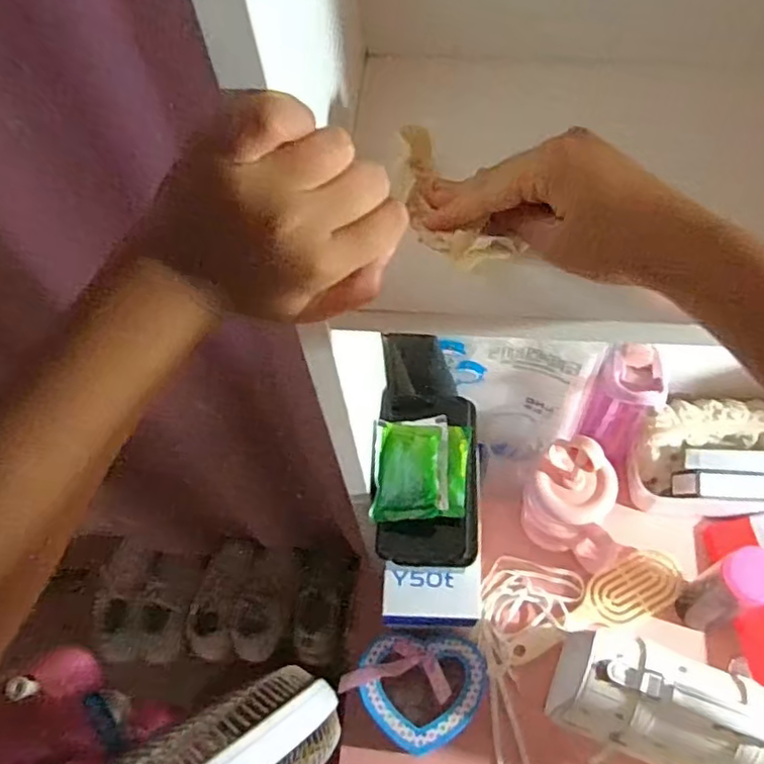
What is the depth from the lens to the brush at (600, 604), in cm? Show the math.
Opposite edges: (513, 638), (685, 584)
Real size parallel to the image plane ≈ 20.9 cm
Size in pixels = √((685 - 513)² + (638 - 584)²) = 180 px
Focal length ≈ 640 px
Depth = focal length × real size / size in pixels = 640 × 20.9 / 180 = 74.3 cm
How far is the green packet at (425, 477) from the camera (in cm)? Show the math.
Opposite edges: (423, 419), (423, 521)
Real size parallel to the image plane ≈ 8.8 cm
Size in pixels = 521 - 419 = 102 px
Depth = focal length × real size / size in pixels = 640 × 8.8 / 102 = 55.2 cm
